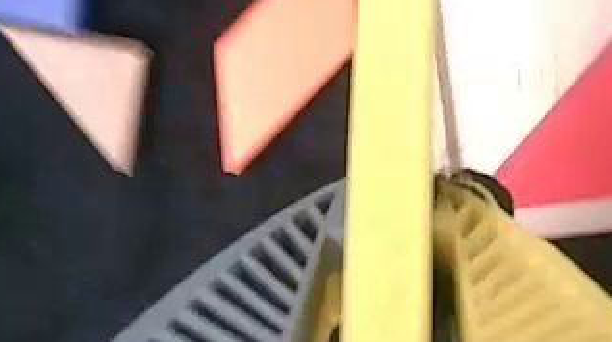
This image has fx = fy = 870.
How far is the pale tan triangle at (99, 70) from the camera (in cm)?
21.5
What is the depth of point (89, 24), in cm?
22.3
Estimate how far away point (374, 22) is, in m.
0.103
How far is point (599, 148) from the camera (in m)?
0.233
